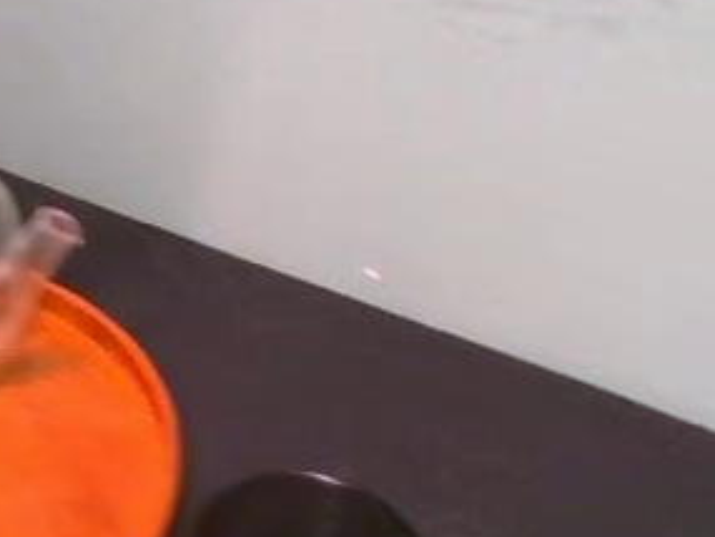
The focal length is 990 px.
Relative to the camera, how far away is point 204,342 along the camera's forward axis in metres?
0.469

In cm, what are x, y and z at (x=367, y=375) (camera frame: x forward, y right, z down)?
(46.0, 0.4, 5.0)

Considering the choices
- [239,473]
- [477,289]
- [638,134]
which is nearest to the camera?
[239,473]

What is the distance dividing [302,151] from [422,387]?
14.7 centimetres

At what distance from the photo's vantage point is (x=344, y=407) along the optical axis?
0.433 metres

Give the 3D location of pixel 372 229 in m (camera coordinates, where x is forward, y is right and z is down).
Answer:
(0.521, 0.007, -0.019)

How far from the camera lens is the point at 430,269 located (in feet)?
1.682

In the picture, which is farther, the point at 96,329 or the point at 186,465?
the point at 96,329

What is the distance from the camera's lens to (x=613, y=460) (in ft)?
1.385

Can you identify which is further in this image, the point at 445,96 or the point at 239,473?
the point at 445,96

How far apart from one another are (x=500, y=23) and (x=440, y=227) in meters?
0.100

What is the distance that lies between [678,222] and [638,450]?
0.326 ft

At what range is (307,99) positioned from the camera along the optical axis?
0.517m

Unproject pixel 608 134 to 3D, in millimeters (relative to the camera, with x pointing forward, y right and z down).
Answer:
(448, 106, -56)

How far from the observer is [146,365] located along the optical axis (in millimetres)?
419

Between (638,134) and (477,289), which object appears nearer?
(638,134)

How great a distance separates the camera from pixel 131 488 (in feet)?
1.178

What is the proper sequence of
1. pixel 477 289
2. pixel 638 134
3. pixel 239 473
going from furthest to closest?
1. pixel 477 289
2. pixel 638 134
3. pixel 239 473

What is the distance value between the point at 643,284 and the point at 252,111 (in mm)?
218

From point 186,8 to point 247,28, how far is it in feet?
0.129

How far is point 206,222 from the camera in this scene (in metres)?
0.574

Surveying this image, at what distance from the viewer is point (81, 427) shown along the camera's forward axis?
39.0 cm

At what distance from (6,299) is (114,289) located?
0.137 metres
